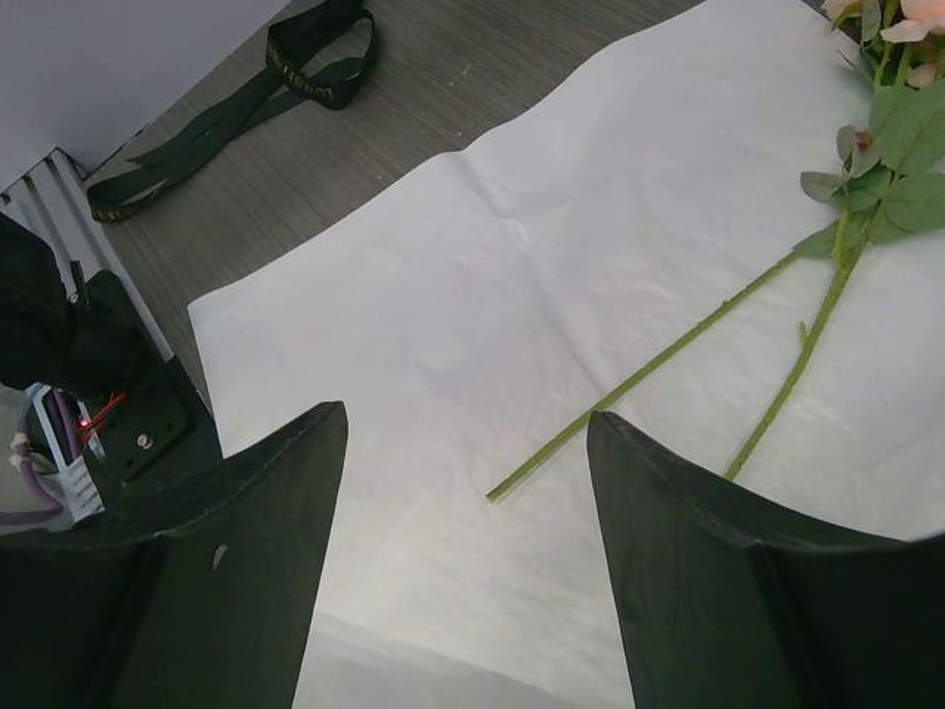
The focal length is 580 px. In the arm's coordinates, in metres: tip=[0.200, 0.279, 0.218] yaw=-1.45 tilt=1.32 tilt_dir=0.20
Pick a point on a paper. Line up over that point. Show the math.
Paper: at (488, 296)
Where the gripper would land: (574, 529)
Offset right in the image ≈ -0.047 m
Offset up in the image ≈ 0.153 m
Image right, in the arm's axes = (cos(yaw), sin(yaw)) = (cos(-1.45), sin(-1.45)) = (0.121, -0.993)
Image up, in the arm's axes = (-sin(yaw), cos(yaw)) = (0.993, 0.121)
Move = offset right × image right + offset up × image up = -0.047 × (0.121, -0.993) + 0.153 × (0.993, 0.121) = (0.146, 0.065) m
New position = tip + move = (0.200, 0.279) + (0.146, 0.065) = (0.346, 0.344) m
Distance to move = √(0.146² + 0.065²) = 0.160 m
Lined up before moving (within 0.02 m)? 0.160 ≥ 0.02, so no
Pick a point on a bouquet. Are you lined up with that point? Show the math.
Bouquet: at (883, 188)
Where the gripper would land: (574, 529)
Offset right in the image ≈ 0.187 m
Offset up in the image ≈ 0.169 m
Image right, in the arm's axes = (cos(yaw), sin(yaw)) = (cos(-1.45), sin(-1.45)) = (0.121, -0.993)
Image up, in the arm's axes = (-sin(yaw), cos(yaw)) = (0.993, 0.121)
Move = offset right × image right + offset up × image up = 0.187 × (0.121, -0.993) + 0.169 × (0.993, 0.121) = (0.190, -0.165) m
New position = tip + move = (0.200, 0.279) + (0.190, -0.165) = (0.390, 0.114) m
Distance to move = √(0.190² + (-0.165)²) = 0.252 m
Lined up (within 0.02 m)? 0.252 ≥ 0.02, so no
